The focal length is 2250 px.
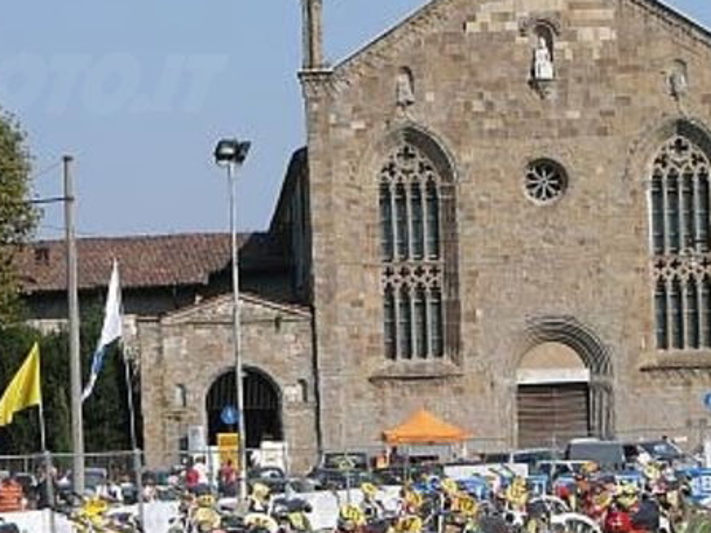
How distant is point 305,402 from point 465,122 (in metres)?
8.41

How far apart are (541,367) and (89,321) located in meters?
16.9

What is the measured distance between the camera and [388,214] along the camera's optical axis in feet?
196

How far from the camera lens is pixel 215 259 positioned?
73.8m

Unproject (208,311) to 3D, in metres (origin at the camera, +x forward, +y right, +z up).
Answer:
(59.49, -3.86, -1.19)

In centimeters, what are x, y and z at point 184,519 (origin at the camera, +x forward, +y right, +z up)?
(2468, -187, -277)

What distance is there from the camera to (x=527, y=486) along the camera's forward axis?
31.1 m

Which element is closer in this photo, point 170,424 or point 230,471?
point 230,471

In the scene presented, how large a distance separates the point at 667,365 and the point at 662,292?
200 cm

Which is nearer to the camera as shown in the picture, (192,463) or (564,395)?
(192,463)

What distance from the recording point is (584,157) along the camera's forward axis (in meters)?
58.9

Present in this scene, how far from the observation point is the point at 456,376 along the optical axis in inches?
2320

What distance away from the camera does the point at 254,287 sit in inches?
2725

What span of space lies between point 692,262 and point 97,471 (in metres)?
22.8

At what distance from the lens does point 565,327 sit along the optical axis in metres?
58.9

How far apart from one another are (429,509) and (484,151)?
34.5 metres

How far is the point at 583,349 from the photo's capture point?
58939 millimetres

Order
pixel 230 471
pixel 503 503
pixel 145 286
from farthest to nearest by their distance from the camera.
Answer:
pixel 145 286 > pixel 230 471 > pixel 503 503

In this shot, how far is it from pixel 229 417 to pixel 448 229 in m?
7.83

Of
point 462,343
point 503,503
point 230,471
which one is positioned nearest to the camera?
point 503,503

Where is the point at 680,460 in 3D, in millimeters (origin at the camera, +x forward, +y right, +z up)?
(43344, 6282, -3757)

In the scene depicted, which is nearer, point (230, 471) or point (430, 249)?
point (230, 471)

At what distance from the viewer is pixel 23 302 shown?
227ft
